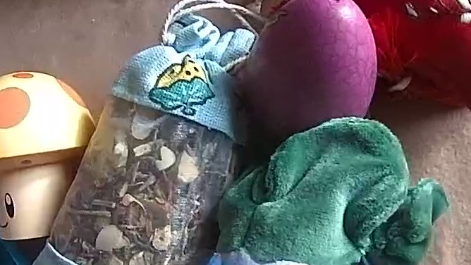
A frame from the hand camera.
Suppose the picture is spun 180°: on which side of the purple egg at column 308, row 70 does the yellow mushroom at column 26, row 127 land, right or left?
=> right
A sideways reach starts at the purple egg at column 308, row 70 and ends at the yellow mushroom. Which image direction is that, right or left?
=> left
